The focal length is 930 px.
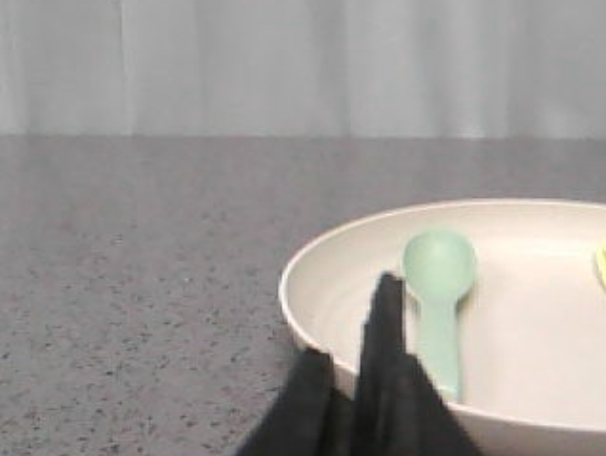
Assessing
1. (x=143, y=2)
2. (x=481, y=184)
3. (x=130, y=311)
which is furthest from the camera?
(x=143, y=2)

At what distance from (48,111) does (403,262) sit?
1.446 ft

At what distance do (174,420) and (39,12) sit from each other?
1.645 ft

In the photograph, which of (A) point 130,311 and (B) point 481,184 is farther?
(B) point 481,184

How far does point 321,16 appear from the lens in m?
0.735

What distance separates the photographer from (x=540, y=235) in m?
0.469

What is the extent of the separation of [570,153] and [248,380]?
425 mm

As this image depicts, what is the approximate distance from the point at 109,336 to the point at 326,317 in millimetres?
95

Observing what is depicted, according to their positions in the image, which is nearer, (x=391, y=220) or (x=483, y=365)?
(x=483, y=365)

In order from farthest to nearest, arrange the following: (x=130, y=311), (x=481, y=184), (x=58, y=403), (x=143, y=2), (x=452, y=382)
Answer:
(x=143, y=2)
(x=481, y=184)
(x=130, y=311)
(x=58, y=403)
(x=452, y=382)

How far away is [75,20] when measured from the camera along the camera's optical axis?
2.462ft

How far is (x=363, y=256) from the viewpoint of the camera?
0.437 m

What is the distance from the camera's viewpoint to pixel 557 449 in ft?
0.912

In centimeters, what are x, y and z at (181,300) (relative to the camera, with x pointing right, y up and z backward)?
(-5.7, -3.4, -44.9)

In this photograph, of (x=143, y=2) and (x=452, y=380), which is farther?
(x=143, y=2)

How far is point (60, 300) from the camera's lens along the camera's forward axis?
453mm

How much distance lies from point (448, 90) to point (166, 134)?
0.234 meters

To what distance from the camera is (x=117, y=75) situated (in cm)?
76.3

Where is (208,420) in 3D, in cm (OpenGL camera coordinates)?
(-3.3, -6.9, -34.0)

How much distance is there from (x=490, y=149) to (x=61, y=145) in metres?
0.339

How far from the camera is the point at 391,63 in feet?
2.439

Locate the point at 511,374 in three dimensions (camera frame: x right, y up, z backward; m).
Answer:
(0.081, -0.057, -0.359)

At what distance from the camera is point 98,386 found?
1.207 feet
